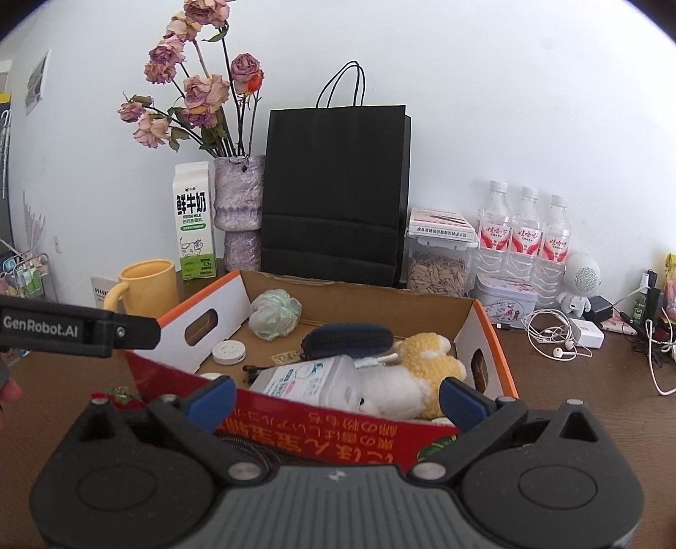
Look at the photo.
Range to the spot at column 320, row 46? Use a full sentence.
From where the picture was taken, the spot at column 320, row 46 is about 48.9 cm away.
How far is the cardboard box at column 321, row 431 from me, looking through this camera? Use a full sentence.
The cardboard box at column 321, row 431 lies at roughly 20.5 cm from the camera.
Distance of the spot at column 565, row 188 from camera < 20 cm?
No
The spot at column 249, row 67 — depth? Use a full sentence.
The spot at column 249, row 67 appears at a camera distance of 38.1 cm.
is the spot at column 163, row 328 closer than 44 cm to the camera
Yes
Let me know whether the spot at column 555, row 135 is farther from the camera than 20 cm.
Yes
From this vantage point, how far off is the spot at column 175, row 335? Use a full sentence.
The spot at column 175, row 335 has a depth from the camera of 29.8 cm.
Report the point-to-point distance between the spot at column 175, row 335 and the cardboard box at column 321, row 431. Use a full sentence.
The spot at column 175, row 335 and the cardboard box at column 321, row 431 sit about 19.3 cm from each other.
